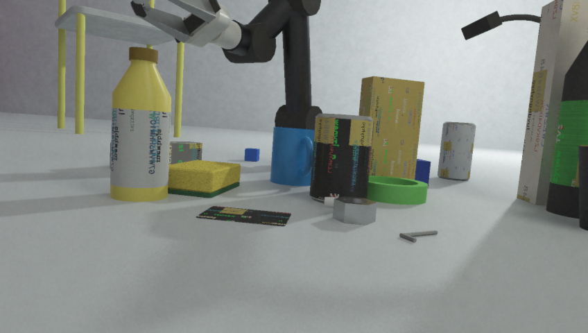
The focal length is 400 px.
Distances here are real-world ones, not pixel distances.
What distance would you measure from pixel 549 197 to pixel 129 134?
0.545m

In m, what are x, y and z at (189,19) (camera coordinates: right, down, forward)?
(-0.164, -0.231, 0.624)

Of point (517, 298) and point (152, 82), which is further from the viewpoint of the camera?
point (152, 82)

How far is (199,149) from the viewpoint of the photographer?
79.1cm

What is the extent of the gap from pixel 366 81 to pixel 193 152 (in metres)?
0.361

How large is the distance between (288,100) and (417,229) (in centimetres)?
49.3

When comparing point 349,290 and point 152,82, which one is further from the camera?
point 152,82

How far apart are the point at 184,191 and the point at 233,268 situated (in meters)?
0.243

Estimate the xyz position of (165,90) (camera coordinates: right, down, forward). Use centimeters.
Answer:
(-14.2, -8.4, 43.9)

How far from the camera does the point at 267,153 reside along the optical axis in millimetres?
1191

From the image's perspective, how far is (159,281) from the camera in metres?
0.228

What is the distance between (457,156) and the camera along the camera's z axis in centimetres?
83.2

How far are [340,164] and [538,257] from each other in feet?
0.726

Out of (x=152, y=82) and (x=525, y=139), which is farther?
(x=525, y=139)

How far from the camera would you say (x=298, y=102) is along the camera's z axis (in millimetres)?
815

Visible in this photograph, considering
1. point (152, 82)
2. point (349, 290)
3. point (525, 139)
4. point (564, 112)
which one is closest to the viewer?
point (349, 290)

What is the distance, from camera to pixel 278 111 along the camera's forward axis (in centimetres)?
84.7

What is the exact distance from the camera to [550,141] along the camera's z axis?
1.911 ft

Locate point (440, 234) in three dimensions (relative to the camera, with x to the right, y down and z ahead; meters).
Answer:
(0.140, 0.065, 0.379)

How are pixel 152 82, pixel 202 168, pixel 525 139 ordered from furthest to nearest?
pixel 525 139 > pixel 202 168 > pixel 152 82

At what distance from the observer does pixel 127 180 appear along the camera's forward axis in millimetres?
423

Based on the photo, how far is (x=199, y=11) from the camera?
57.8cm

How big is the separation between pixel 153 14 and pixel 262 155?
588 millimetres
